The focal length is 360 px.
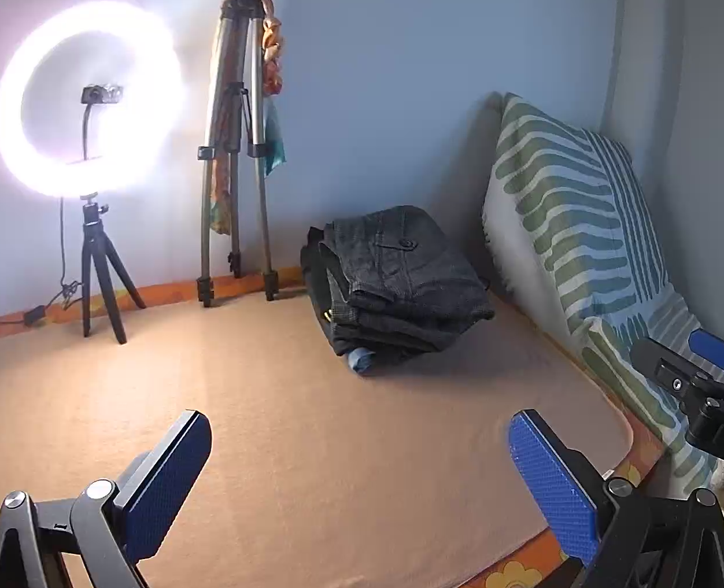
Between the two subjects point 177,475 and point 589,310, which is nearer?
point 177,475

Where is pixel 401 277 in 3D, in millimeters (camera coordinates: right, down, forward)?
(52, -23, 478)

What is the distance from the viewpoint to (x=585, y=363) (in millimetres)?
575

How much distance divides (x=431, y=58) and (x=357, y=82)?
0.17 m

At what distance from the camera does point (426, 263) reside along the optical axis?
1.723 feet

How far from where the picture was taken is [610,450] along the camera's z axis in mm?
377

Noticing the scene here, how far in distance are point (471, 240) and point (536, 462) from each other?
86.0 centimetres

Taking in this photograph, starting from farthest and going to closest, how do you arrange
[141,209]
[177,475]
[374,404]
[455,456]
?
[141,209], [374,404], [455,456], [177,475]

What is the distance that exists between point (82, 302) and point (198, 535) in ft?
1.29

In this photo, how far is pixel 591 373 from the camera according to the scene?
1.798 feet

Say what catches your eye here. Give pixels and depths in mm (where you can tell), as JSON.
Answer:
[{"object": "folded pants", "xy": [396, 284], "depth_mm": 462}, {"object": "green-striped cushion", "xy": [569, 214], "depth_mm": 615}, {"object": "tan blanket", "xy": [274, 446], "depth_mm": 355}, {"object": "orange flowered sheet", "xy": [506, 584], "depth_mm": 232}, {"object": "taller folded tripod", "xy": [234, 156], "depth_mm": 501}, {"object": "lit ring light", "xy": [88, 99]}]

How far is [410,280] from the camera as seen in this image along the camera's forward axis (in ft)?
1.55

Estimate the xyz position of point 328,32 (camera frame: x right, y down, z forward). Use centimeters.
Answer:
(-5.7, -45.6, 49.6)

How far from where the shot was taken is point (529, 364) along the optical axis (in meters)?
0.53

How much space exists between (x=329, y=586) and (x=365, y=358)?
0.954ft

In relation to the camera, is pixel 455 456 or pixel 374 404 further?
pixel 374 404

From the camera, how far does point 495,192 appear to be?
2.362ft

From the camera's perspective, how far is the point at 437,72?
2.016ft
